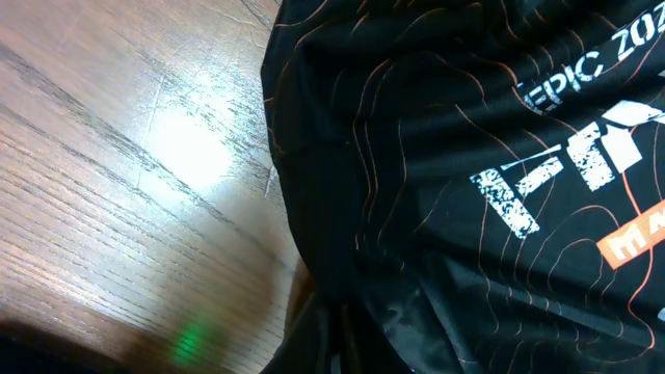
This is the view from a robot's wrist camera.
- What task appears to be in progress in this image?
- The gripper appears to be handling a piece of cloth, possibly to fold or straighten it.
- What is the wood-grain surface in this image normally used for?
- A flat surface of this kind normally serves to support objects placed on it.
- Let me know the depth of the surface at (325, 133). (Unit: centimeters) Tell me briefly.
- About 13.3 cm.
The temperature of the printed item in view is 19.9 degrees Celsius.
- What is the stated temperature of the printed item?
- The stated temperature of the printed item is 19.9 degrees Celsius.
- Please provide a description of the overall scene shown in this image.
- A dark piece of printed fabric with thin, wavy orange and pale lines lies on a wood-grain surface. White lettering, white block shapes and an orange patch are visible on it. A bright reflection and a small green glow appear on the surface, and dark, blurred shapes are at the lower edge.
- What depth does the camera see the black fabric at (468, 156) at? (Unit: centimeters) Tell me briefly.
- It's roughly 14.3 cm from the lens.
